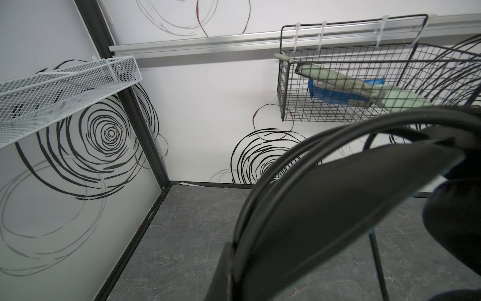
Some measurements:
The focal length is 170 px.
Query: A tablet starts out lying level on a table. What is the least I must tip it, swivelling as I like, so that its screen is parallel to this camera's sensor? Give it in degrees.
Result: 56 deg
